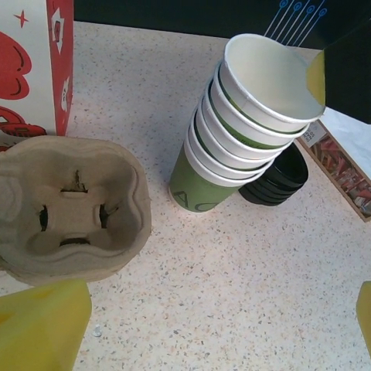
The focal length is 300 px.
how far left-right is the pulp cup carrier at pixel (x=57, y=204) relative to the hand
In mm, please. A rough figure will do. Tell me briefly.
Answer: Best guess: 137 millimetres to the left.
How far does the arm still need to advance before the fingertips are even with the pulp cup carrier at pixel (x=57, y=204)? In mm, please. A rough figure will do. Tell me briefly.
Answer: 143 millimetres from the fingertips.
